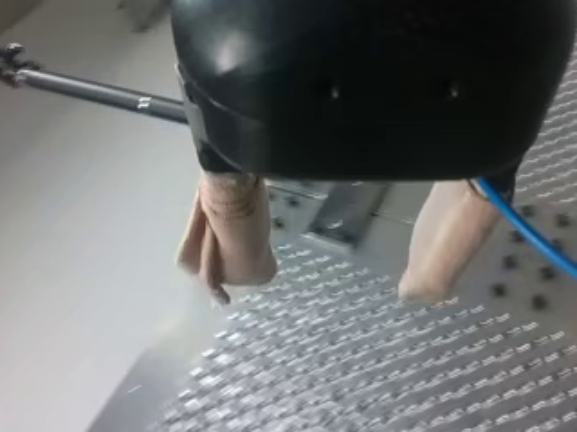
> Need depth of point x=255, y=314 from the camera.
47.2 centimetres or so.
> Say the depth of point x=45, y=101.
206.7 centimetres.
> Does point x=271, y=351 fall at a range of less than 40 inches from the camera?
Yes
